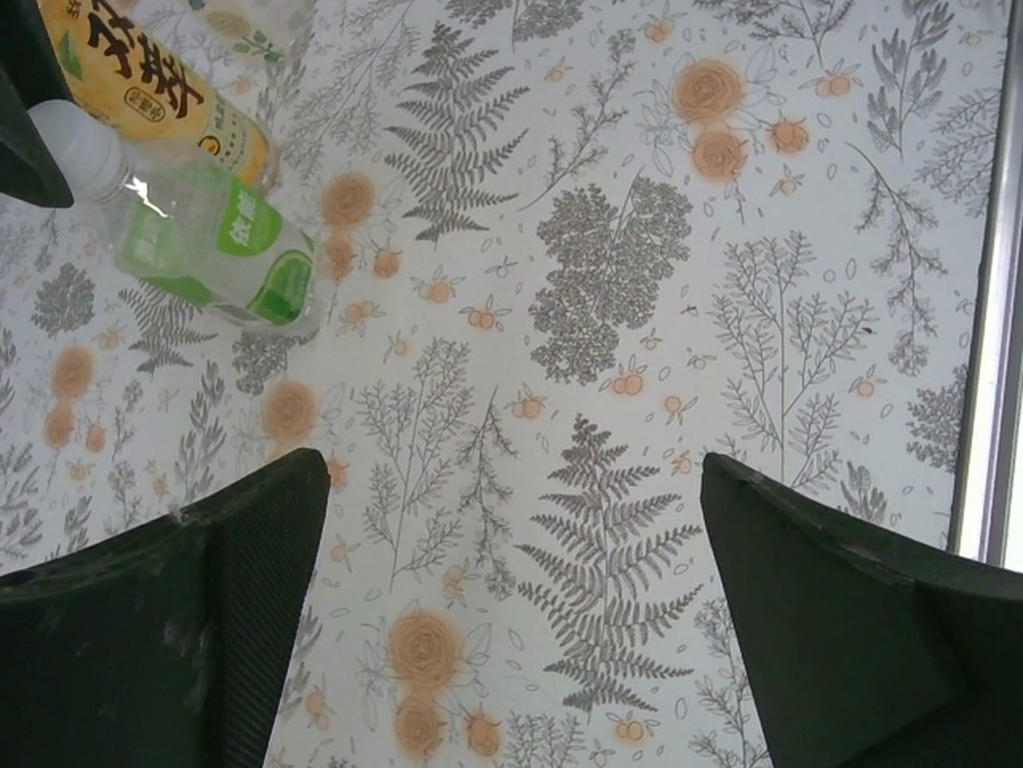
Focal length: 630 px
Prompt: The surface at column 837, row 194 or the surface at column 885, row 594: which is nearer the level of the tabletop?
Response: The one that's lower is the surface at column 837, row 194.

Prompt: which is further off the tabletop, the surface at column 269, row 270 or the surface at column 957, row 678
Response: The one that's higher is the surface at column 957, row 678.

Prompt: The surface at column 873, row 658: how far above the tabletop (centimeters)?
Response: Measured up from the tabletop, the surface at column 873, row 658 is at 25.7 cm.

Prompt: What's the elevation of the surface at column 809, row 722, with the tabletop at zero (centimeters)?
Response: Relative to the tabletop, the height of the surface at column 809, row 722 is 23.7 cm.

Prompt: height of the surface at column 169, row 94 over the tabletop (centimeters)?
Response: Measured up from the tabletop, the surface at column 169, row 94 is at 9.9 cm.

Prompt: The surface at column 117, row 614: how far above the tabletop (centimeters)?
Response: Measured up from the tabletop, the surface at column 117, row 614 is at 29.6 cm.

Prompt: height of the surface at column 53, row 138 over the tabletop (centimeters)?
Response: Relative to the tabletop, the height of the surface at column 53, row 138 is 19.4 cm.

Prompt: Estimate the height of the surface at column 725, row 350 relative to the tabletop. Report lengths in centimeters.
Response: Relative to the tabletop, the height of the surface at column 725, row 350 is 0.0 cm.

